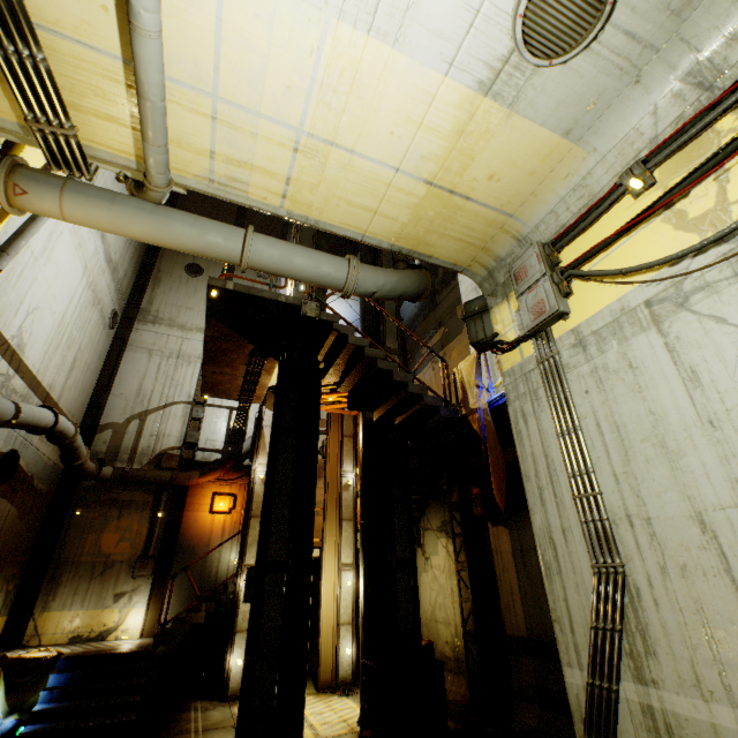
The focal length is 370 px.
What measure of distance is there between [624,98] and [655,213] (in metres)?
1.28

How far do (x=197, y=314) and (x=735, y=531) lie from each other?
59.4 feet

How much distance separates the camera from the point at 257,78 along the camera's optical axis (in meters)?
3.61

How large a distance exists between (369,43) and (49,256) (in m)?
9.63

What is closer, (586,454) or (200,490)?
(586,454)

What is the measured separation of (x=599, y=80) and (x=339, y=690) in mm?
13931

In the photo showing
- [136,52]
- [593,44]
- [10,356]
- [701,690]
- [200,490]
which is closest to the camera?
[701,690]

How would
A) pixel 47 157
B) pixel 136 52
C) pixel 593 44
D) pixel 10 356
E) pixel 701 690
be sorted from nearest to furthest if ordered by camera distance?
1. pixel 701 690
2. pixel 136 52
3. pixel 593 44
4. pixel 47 157
5. pixel 10 356

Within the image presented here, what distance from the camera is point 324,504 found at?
12633mm

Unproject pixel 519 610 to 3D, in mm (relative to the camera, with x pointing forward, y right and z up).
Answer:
(8445, 3444, -5529)

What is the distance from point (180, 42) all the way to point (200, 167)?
1.22 meters

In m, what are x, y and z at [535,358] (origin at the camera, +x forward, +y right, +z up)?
(4.75, 2.14, 0.14)

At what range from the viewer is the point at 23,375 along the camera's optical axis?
29.1 feet

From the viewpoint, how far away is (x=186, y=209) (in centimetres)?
1934

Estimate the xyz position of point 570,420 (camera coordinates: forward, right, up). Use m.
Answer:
(4.09, 2.23, -0.57)

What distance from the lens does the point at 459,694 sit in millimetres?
9484

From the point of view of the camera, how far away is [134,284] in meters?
16.2

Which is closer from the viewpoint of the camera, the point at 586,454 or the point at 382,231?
the point at 586,454

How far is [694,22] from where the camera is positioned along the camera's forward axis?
327 cm

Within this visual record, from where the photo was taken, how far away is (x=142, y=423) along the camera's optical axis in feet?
46.1

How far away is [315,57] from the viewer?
346 cm

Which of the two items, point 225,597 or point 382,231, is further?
point 225,597

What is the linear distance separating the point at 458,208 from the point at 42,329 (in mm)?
10465
